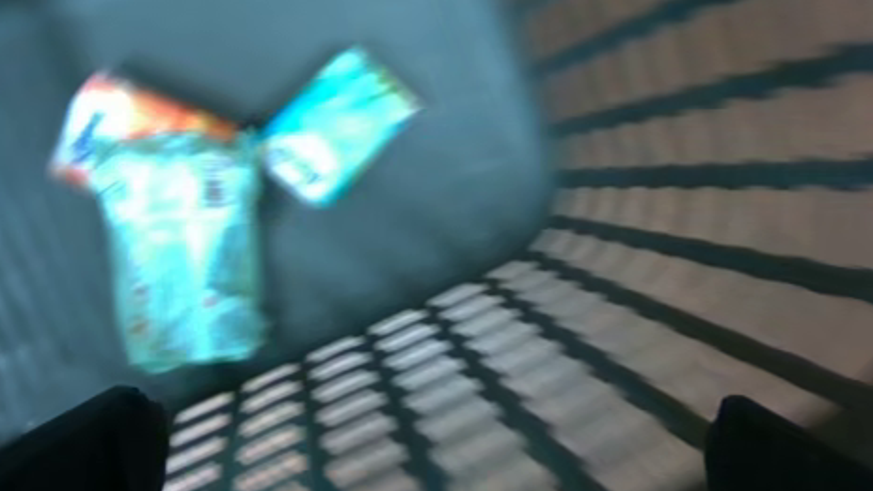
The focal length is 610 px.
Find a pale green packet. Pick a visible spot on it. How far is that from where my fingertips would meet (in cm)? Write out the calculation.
Where the fingertips would meet: pixel (423, 425), depth: about 9.5 cm
Pale green packet: pixel (174, 179), depth: about 30.3 cm
Forward = object depth - fingertip depth = 30.3 - 9.5 = 20.8 cm
Right of the fingertips: about -12.6 cm
Down from the fingertips: about -4.8 cm
Distance = sqrt(forward^2 + right^2 + down^2) = sqrt(20.8^2 + (-12.6)^2 + (-4.8)^2) = 24.8 cm
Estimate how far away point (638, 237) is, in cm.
28.8
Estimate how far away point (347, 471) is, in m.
0.223
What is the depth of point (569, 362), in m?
0.238
